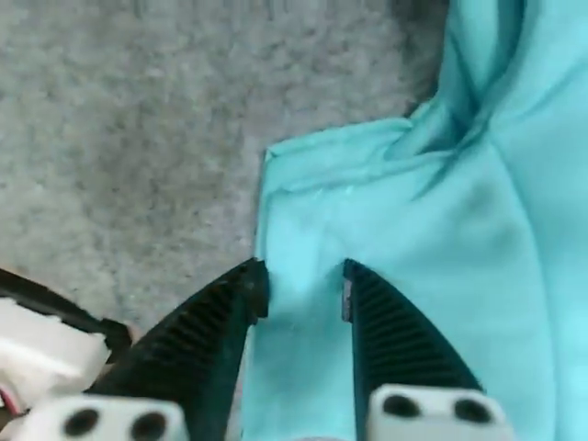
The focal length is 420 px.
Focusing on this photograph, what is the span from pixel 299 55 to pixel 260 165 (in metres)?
0.028

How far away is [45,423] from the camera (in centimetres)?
7.1

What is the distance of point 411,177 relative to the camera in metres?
0.099

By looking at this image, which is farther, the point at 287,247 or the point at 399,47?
the point at 287,247

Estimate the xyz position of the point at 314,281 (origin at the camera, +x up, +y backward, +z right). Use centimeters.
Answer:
(-1.9, -11.7, 0.7)

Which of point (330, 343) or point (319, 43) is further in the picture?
point (330, 343)

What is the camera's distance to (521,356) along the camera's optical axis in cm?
11.8

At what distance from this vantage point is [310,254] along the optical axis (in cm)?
11.3

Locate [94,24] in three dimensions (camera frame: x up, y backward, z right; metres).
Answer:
(0.042, -0.091, -0.042)

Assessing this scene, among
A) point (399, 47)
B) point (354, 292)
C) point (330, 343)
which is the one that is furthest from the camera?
point (330, 343)

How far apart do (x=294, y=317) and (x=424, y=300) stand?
3.8 centimetres

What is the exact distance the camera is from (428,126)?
0.308ft

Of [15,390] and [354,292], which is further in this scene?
[15,390]

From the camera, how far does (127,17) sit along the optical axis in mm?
90

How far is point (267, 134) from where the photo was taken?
0.100 m

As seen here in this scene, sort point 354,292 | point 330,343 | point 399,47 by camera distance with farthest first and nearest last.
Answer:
point 330,343
point 354,292
point 399,47

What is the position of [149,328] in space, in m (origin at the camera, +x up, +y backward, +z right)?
(-0.038, -0.142, -0.047)

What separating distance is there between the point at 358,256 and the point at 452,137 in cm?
3.8

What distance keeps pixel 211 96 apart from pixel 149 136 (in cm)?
2.0

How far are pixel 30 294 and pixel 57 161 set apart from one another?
54 millimetres

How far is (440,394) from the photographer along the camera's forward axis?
7.6 cm

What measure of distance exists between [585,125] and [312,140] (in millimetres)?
57

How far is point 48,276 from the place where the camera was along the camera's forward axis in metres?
0.135
